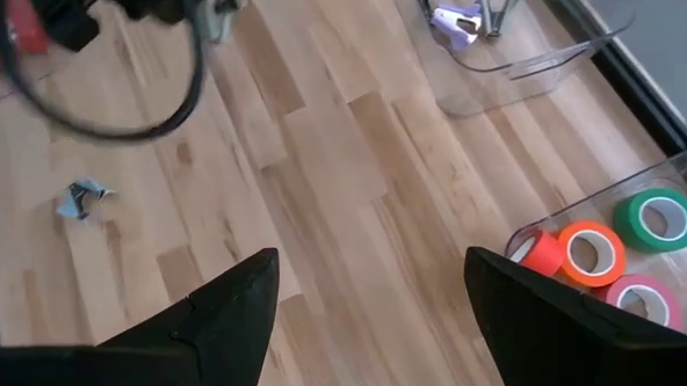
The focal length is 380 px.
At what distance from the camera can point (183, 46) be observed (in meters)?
0.480

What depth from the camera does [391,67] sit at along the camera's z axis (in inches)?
17.71

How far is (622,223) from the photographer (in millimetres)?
366

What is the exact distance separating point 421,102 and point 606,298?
0.267m

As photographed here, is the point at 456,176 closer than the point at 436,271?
No

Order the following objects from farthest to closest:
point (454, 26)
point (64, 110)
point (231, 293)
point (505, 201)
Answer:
point (64, 110) > point (454, 26) > point (505, 201) > point (231, 293)

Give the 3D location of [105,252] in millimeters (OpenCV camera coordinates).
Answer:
(-264, 65, 410)

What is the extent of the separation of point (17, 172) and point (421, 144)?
48.1cm

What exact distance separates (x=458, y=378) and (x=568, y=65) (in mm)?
362

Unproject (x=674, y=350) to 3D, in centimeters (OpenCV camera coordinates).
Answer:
(4.2, 2.0, 4.7)

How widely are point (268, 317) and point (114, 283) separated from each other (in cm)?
38.7

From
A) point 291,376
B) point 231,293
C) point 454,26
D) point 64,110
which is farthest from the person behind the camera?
point 64,110

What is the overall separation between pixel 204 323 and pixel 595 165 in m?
0.449

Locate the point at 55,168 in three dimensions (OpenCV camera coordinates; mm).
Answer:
(-345, -29, 444)

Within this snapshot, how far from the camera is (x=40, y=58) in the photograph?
1.600ft

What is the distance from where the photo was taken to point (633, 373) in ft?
0.174

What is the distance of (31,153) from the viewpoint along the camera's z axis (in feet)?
1.482

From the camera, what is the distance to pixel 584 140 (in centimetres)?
40.8

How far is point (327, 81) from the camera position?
1.479 ft

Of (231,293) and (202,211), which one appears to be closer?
(231,293)

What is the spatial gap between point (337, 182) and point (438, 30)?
228 mm

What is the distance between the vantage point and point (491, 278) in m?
0.090

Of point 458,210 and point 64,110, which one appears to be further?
point 64,110
